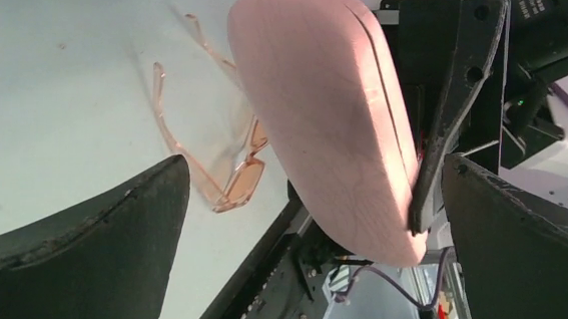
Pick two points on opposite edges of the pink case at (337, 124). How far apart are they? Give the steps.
Real span ≈ 5.6 cm
Edges: (273, 146), (403, 103)
Apparent span = √((403 - 273)² + (146 - 103)²) = 137 px
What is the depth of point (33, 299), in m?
0.068
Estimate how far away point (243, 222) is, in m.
0.459
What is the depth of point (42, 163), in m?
0.274
